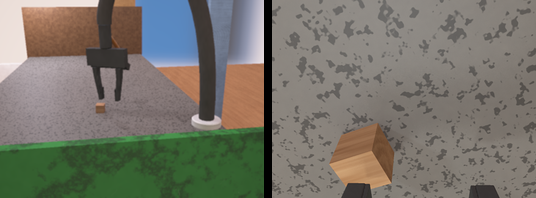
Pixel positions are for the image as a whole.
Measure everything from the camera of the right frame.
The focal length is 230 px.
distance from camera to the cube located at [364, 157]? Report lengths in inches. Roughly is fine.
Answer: Its depth is about 6 inches.
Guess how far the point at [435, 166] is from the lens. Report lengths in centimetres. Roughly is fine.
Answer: I'd say 18 centimetres.
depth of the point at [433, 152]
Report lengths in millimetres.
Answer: I'd estimate 174 millimetres.
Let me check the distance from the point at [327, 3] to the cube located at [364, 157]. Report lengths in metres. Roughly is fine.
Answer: I'd say 0.09 metres.
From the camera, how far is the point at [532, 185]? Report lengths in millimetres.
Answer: Around 188 millimetres.
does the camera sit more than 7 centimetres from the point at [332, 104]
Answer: Yes.
